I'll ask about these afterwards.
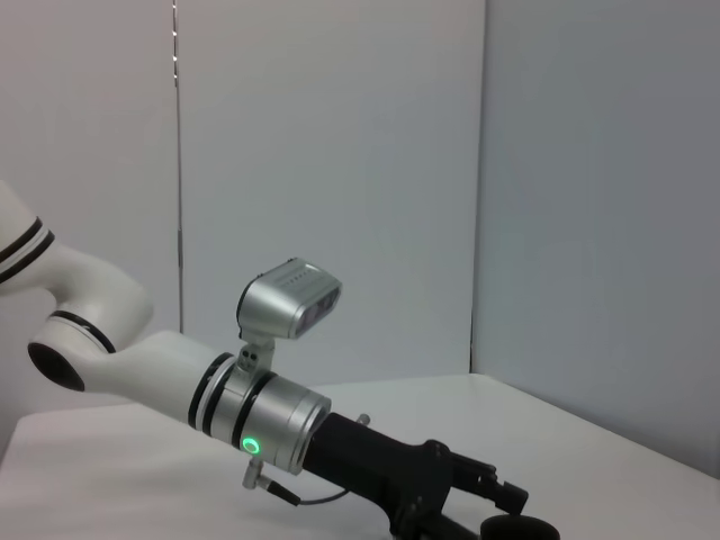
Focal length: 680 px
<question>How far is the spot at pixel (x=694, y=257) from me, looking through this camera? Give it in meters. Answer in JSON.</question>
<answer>{"answer_m": 0.651}</answer>
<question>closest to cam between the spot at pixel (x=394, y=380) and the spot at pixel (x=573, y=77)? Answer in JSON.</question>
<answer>{"answer": "spot at pixel (x=573, y=77)"}</answer>
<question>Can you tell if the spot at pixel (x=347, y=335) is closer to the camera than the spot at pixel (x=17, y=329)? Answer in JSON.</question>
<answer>{"answer": false}</answer>
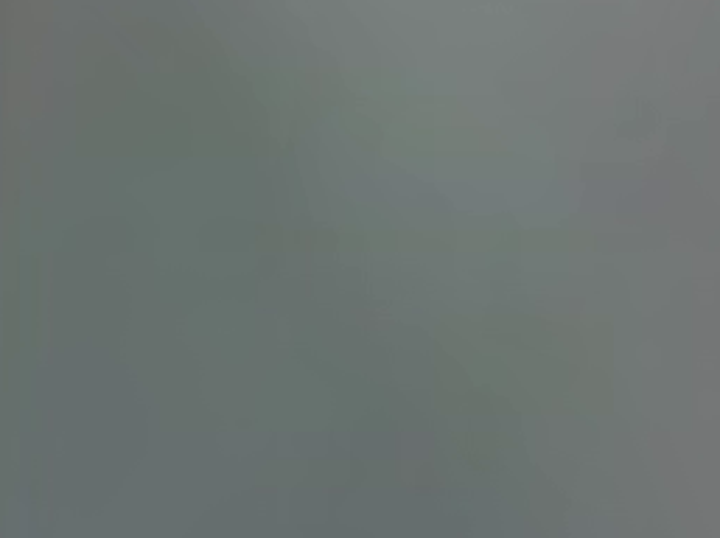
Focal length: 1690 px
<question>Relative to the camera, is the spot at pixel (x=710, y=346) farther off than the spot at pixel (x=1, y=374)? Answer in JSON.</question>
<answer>{"answer": false}</answer>
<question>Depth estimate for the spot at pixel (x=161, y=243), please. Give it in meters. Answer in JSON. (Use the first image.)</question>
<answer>{"answer_m": 0.795}</answer>
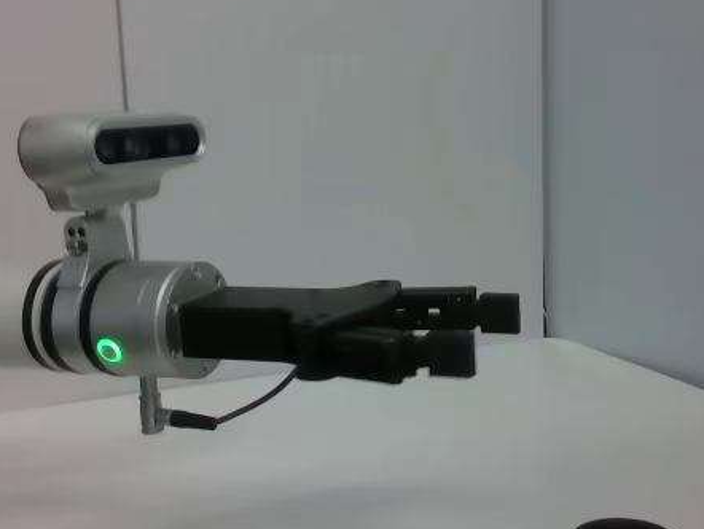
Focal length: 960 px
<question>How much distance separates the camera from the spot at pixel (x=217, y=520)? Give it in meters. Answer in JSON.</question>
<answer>{"answer_m": 0.576}</answer>
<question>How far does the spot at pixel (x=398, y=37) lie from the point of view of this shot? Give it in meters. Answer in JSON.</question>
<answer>{"answer_m": 0.878}</answer>
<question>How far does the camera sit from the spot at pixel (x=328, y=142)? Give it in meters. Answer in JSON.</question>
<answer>{"answer_m": 0.871}</answer>
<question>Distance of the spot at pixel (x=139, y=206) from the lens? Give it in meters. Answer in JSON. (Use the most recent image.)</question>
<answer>{"answer_m": 0.825}</answer>
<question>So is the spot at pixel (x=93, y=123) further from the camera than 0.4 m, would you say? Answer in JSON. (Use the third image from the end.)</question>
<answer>{"answer": true}</answer>
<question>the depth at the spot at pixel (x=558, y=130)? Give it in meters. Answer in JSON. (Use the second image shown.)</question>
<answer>{"answer_m": 0.505}</answer>
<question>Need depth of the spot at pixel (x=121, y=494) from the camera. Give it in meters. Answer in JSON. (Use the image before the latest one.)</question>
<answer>{"answer_m": 0.565}</answer>
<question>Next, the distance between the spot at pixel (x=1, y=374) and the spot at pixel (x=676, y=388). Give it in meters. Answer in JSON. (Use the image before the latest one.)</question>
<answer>{"answer_m": 0.252}</answer>
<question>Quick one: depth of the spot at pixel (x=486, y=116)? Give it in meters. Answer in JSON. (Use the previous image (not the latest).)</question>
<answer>{"answer_m": 0.519}</answer>
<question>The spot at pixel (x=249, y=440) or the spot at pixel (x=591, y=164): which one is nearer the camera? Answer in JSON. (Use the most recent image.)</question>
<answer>{"answer": "spot at pixel (x=249, y=440)"}</answer>
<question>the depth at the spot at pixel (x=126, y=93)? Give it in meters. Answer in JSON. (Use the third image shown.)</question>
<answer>{"answer_m": 0.806}</answer>
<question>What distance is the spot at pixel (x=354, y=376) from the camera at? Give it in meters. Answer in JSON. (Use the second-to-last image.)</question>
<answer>{"answer_m": 0.526}</answer>
